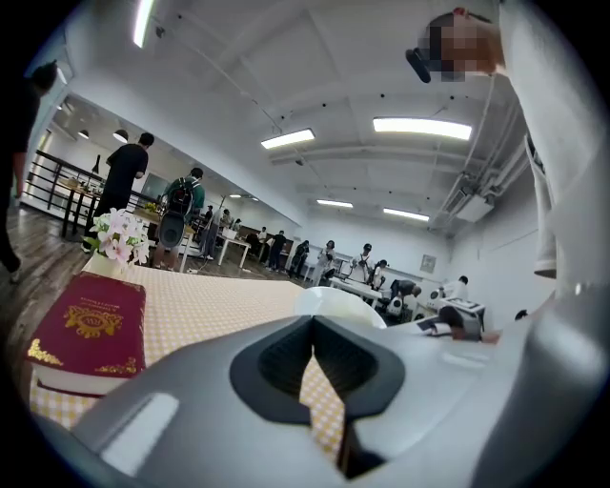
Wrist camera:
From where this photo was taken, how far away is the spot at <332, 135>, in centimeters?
About 251 centimeters
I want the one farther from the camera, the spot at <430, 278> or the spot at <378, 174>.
The spot at <430, 278>
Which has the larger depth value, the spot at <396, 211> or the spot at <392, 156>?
The spot at <396, 211>
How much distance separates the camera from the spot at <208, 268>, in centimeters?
About 257 centimeters
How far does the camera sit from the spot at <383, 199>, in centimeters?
About 380 centimeters
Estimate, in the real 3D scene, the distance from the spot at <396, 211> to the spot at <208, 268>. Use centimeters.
About 444 centimeters
